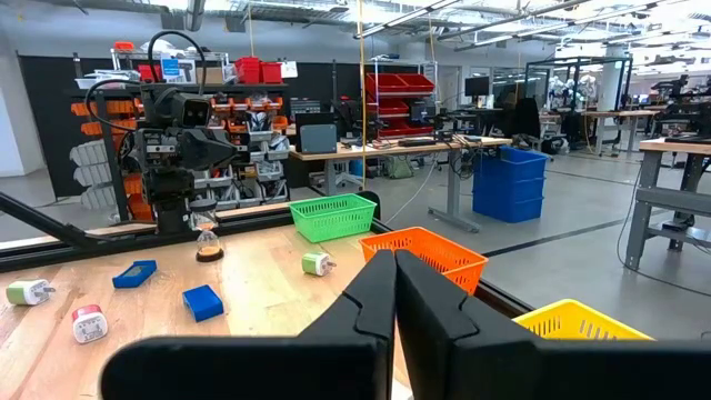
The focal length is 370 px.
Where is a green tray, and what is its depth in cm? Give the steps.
Pixel: (331, 217)
Edge pixels: (295, 224), (374, 208)
Size in the image = sqrt((374 - 295)^2 + (224 - 208)^2) = 81 px
Actual size ≈ 15.3 cm
Depth = focal length * actual size / size in the image = 370 * 15.3 / 81 = 69.9 cm
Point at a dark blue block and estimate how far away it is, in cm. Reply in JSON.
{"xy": [203, 303], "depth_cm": 45.0}
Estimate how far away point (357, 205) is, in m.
0.76
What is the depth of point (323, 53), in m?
4.58
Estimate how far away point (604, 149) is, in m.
4.96
